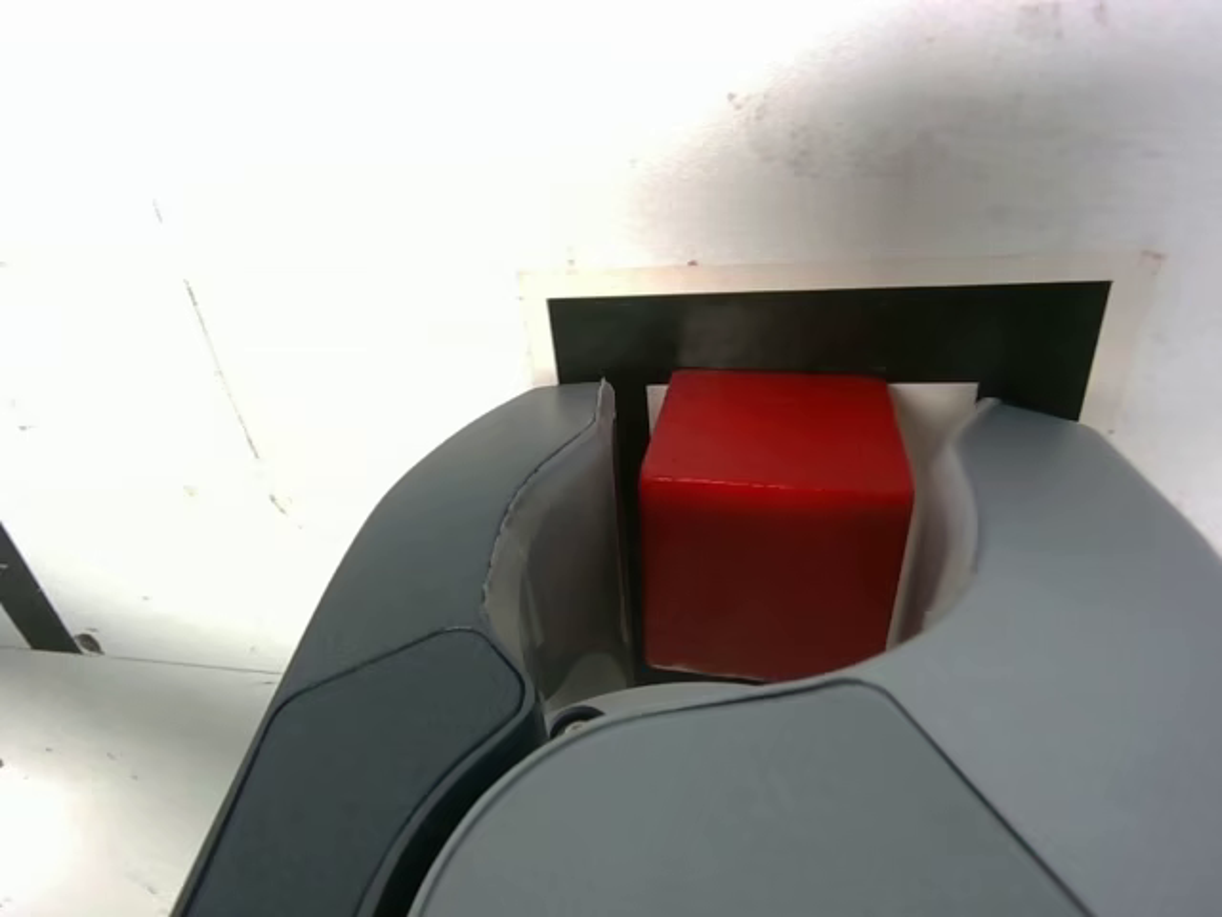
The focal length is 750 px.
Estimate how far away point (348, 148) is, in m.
0.136
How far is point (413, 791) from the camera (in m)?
0.061
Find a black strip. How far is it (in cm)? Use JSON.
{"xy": [31, 621], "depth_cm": 23.0}
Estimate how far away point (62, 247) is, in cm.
15.9
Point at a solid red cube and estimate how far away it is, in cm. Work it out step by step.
Position in the image: (774, 472)
Opposite edges: (643, 522), (908, 530)
Size in the image = √((908 − 643)² + (530 − 522)²) = 265 px
Real size ≈ 3.9 cm
Depth = focal length × real size ÷ size in the image = 750 × 3.9 ÷ 265 = 11.0 cm
